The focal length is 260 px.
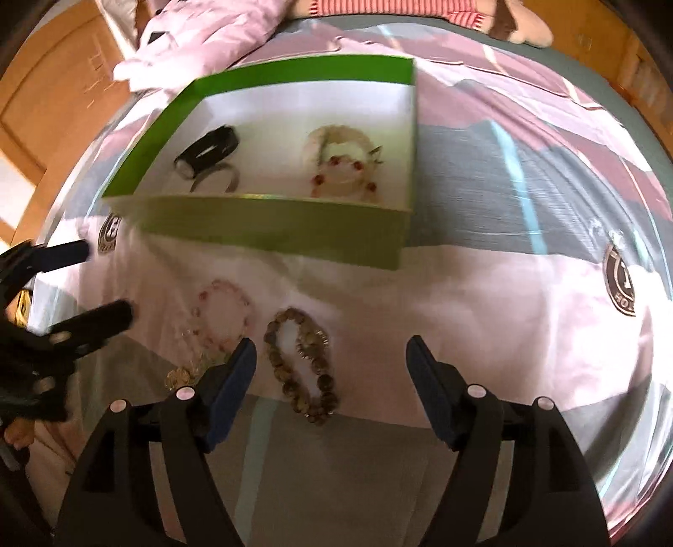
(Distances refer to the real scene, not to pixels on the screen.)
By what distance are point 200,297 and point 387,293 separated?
0.147 meters

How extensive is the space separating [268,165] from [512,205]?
0.235m

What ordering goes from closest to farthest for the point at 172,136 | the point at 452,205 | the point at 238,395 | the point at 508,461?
the point at 238,395, the point at 508,461, the point at 452,205, the point at 172,136

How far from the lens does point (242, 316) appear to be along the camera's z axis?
182 mm

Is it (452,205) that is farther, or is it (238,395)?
(452,205)

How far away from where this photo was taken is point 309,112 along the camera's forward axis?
26.4cm

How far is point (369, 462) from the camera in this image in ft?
0.437

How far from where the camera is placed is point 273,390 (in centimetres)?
15.9

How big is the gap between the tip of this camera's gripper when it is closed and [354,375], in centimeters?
4.2

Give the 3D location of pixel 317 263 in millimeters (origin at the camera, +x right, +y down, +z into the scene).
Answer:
(-11, -8, 189)

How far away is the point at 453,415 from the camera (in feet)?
0.215

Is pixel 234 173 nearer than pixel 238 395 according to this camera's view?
No

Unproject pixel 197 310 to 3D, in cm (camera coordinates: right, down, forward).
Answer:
(-10.9, 3.0, 18.9)

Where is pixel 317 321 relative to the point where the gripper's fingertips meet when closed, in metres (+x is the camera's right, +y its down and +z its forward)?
(-0.011, -0.005, 0.044)

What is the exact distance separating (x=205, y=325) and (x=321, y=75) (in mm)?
276

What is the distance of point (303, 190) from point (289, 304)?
101 mm

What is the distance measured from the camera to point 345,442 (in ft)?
0.462

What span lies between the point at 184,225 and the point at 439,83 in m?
0.317

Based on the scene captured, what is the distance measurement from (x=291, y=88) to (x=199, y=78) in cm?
13.1

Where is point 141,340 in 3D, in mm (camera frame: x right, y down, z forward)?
(-176, 61, 186)

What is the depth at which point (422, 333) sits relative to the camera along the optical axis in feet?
0.528

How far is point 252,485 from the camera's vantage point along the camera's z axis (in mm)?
133

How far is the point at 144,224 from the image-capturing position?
0.202 metres

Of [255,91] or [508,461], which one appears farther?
[255,91]

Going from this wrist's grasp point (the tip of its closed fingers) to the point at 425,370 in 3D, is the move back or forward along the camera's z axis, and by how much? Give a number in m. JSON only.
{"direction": "back", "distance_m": 0.039}

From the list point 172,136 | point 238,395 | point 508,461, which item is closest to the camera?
point 238,395

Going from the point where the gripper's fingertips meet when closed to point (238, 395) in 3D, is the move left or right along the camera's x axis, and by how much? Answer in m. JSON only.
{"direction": "left", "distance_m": 0.037}
